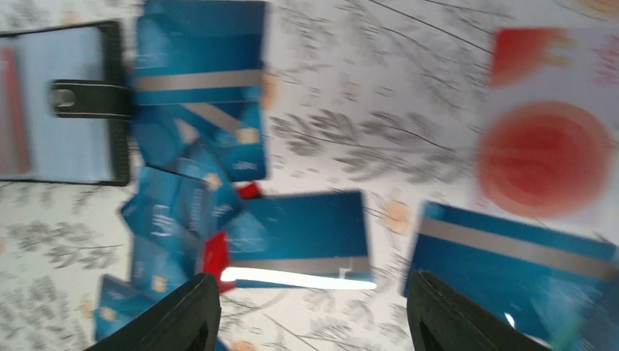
(1) What is the depth gap between the gripper fingertips and the black card holder near (82, 99), along the approach direction only?
Solution: About 105 millimeters.
(2) Tell me whether the jaws would still fall short of the blue card near (198, 60) once pushed 60 millimeters along their axis. Write 1 for yes and 0 for no.
Solution: 1
(3) sideways + vertical offset from gripper axis to the blue card near (198, 60)
Solution: Shift 71 millimeters left and 55 millimeters up.
(4) What left-right and up-down translation of the end effector aligns it with the black card holder near (82, 99), leaving depth alone?
Solution: I'd say 136 millimeters left and 36 millimeters up.
